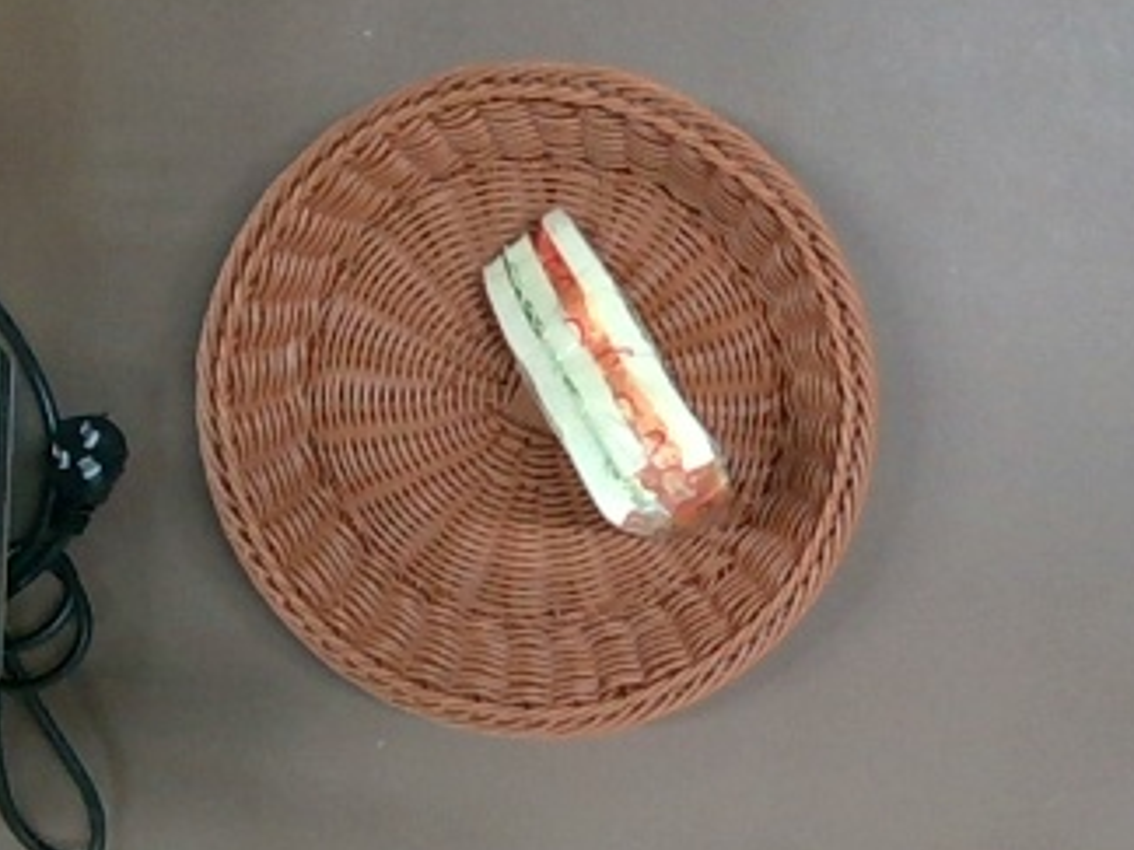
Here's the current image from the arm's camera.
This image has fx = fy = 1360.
Which has the shorter real-world length, the sandwich or the round basket seen at (344, 470)?
the sandwich
Which side of the image would the round basket seen at (344, 470) move toward on its way to the sandwich, the left or the right?
right
